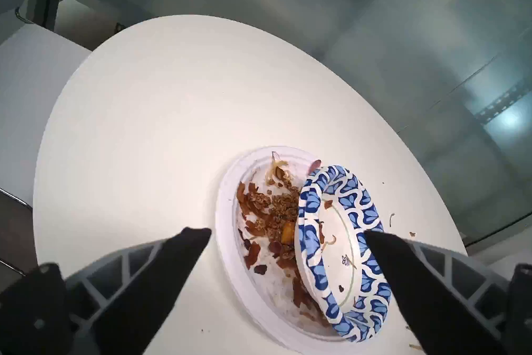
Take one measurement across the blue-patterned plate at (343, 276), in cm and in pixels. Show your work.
Physical size ≈ 16.5 cm
Edge pixels: (331, 165), (350, 341)
Apparent size = √((350 - 331)² + (341 - 165)²) = 177 px
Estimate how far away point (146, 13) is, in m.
0.774
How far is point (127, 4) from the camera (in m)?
0.744
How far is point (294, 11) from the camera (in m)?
0.774
